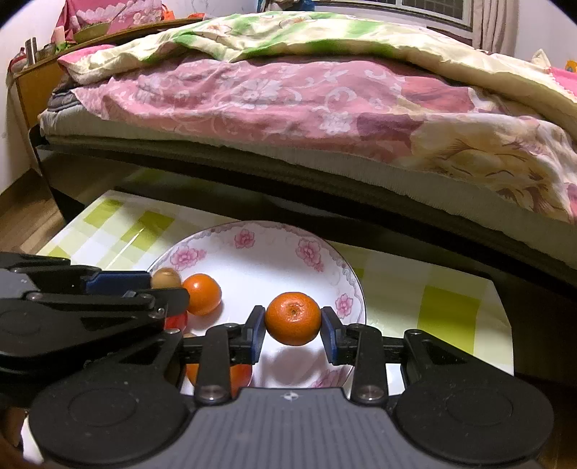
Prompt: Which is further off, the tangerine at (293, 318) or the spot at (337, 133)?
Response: the spot at (337, 133)

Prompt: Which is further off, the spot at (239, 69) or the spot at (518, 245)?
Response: the spot at (239, 69)

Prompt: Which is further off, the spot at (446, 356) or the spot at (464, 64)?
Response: the spot at (464, 64)

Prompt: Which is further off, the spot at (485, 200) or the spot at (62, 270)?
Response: the spot at (485, 200)

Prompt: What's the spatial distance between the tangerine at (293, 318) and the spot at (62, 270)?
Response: 14.1 centimetres

